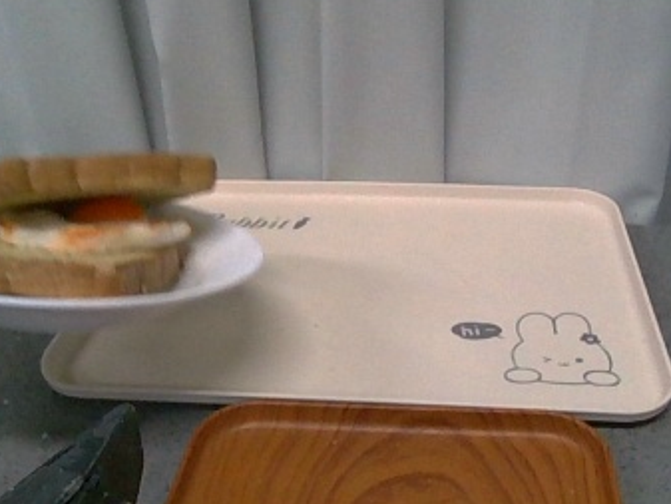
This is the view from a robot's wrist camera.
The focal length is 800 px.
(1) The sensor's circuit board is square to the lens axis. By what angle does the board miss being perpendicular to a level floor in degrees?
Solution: 31
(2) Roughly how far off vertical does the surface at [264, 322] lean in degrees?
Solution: 89
